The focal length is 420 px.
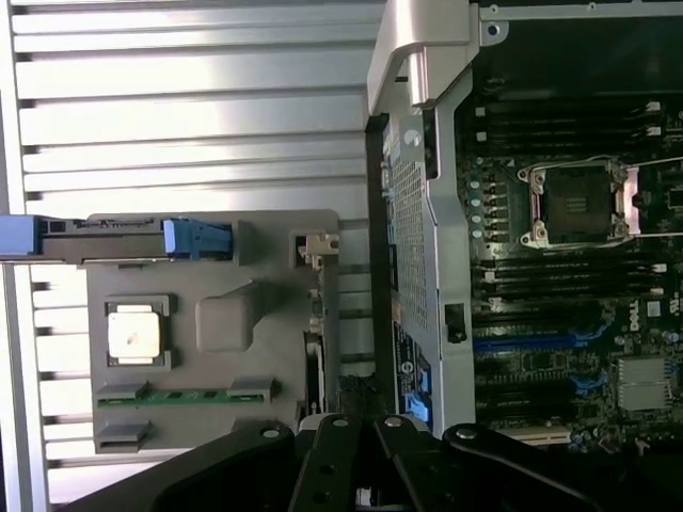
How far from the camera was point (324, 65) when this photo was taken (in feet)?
1.208

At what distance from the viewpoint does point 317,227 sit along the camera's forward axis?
1.208ft

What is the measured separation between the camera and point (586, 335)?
35.8 centimetres

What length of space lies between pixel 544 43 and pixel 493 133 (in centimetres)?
11.4

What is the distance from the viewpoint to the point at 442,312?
8.20 inches

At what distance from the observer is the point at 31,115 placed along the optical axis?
0.365 m

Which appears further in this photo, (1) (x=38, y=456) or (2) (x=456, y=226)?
(1) (x=38, y=456)

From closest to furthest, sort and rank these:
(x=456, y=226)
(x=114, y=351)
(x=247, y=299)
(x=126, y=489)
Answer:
(x=126, y=489), (x=456, y=226), (x=247, y=299), (x=114, y=351)

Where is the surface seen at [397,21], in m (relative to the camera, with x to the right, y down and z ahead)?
(0.028, -0.119, 0.207)

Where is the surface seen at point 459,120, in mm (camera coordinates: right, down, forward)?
(101, -120, 356)

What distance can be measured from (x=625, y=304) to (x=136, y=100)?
466mm

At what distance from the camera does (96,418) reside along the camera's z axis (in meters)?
0.367

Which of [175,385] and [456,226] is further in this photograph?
[175,385]

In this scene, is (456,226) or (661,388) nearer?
(456,226)

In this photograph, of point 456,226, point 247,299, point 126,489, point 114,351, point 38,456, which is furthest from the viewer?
point 38,456

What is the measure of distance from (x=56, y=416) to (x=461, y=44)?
435 mm

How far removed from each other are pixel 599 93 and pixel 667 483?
31.1 centimetres

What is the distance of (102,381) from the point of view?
1.195ft

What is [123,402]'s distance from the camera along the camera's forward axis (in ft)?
1.122

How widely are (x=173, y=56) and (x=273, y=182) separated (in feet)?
0.465

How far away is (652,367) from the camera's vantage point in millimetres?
355

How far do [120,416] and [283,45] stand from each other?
357mm

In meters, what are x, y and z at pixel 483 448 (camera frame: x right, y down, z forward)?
(0.032, 0.042, 0.094)
